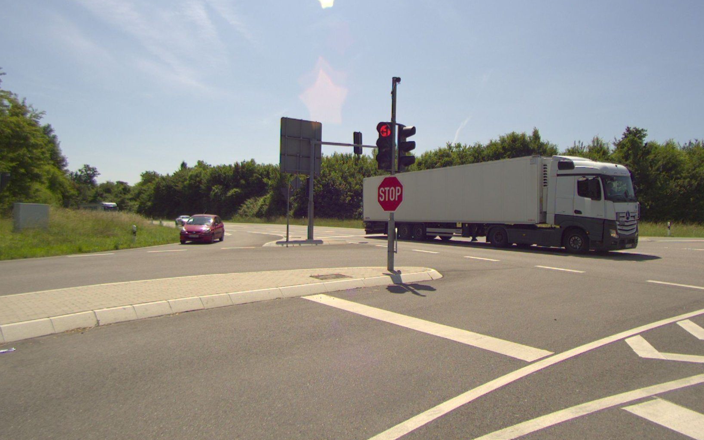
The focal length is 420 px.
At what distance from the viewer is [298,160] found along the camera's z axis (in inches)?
951

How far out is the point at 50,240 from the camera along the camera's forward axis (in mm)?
16005

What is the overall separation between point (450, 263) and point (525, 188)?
8.20 m

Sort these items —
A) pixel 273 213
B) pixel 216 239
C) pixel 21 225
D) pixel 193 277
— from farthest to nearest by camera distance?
pixel 273 213, pixel 216 239, pixel 21 225, pixel 193 277

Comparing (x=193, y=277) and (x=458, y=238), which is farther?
(x=458, y=238)

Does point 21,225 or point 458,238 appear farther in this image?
point 458,238

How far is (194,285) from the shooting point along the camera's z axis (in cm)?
759

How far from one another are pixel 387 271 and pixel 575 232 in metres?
10.8

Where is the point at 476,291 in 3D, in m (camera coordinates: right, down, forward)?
(2.38, 1.32, 8.16)

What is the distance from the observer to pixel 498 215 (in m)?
20.0

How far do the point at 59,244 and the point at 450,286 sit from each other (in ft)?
50.1

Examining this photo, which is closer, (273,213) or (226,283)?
(226,283)

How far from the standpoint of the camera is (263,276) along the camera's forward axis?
8680 mm

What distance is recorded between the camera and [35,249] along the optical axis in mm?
15117

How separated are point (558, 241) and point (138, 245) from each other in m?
18.0

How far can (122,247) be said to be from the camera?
17.7 m

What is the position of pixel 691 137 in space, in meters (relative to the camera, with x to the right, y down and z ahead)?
(42.37, -9.95, 53.17)

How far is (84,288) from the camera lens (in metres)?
7.26

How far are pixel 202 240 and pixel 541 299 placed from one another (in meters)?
18.3

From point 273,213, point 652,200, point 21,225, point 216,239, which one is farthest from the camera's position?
point 273,213

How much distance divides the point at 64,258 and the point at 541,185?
17948 mm

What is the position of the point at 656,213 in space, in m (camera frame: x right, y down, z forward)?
(32.70, -0.63, 45.87)

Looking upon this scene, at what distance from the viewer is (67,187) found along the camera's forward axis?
194ft
